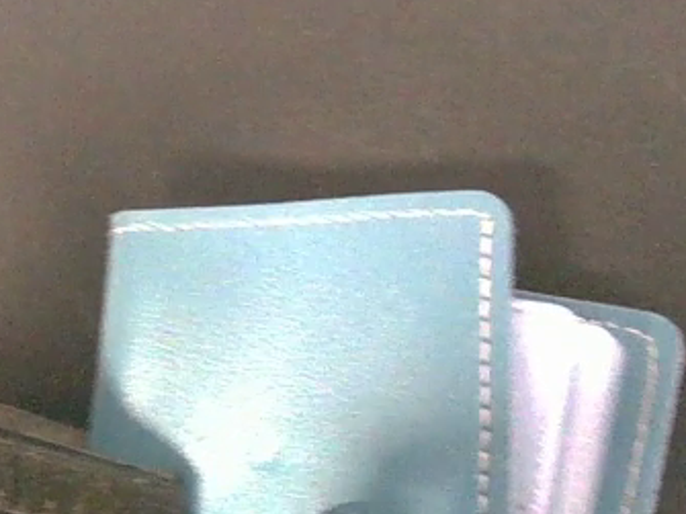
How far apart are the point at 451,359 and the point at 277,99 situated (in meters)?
0.059

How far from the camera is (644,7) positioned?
0.423ft

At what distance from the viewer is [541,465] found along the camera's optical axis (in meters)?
0.109

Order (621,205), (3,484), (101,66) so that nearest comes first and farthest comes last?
(3,484) < (621,205) < (101,66)

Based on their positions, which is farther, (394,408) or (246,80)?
(246,80)

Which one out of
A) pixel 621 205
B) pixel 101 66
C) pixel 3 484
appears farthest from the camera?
pixel 101 66

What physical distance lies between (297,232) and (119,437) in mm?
43

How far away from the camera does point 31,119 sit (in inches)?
6.14

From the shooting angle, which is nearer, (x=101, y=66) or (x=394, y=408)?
(x=394, y=408)

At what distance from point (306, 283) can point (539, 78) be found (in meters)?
0.050

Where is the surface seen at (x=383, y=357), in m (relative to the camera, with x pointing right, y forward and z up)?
(0.006, 0.113, -0.014)

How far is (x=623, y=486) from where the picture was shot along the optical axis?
0.356 ft

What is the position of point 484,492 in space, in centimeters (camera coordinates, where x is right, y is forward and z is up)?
(1.9, 10.7, -3.2)

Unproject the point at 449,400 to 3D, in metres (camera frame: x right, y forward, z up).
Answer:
(0.014, 0.110, -0.020)

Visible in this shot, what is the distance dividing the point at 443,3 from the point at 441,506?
0.081 metres

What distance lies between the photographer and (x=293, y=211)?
12.1cm

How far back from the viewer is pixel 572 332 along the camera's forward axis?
0.359ft

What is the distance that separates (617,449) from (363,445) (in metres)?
0.034

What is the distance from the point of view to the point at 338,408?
0.374 feet

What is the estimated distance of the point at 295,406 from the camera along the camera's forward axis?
0.116 metres

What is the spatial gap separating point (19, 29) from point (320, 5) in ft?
0.207

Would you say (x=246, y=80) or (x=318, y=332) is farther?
(x=246, y=80)

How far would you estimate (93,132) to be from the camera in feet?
0.498
